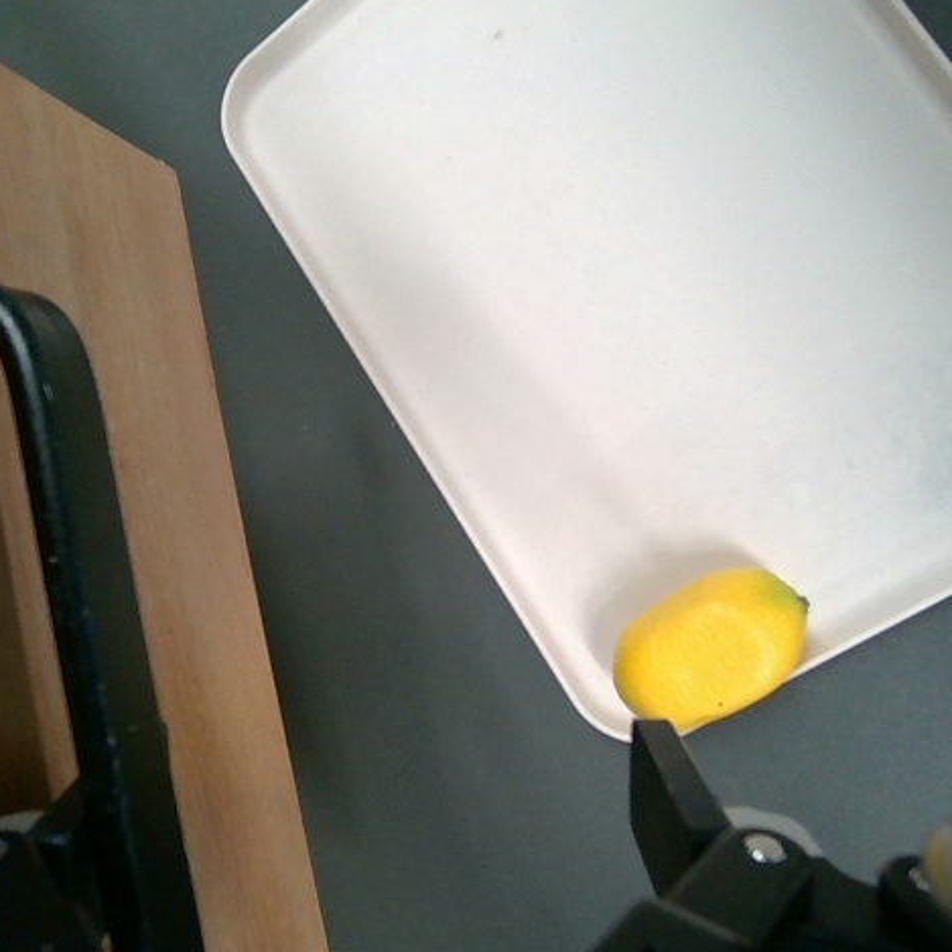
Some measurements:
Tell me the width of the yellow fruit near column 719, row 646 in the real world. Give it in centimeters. 5.1 centimeters
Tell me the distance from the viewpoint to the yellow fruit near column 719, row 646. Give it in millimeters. 308 millimeters
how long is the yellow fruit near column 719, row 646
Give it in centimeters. 8.1 centimeters
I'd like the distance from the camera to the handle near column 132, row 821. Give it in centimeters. 11.2 centimeters
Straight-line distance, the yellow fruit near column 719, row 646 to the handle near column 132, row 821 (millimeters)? 250 millimeters
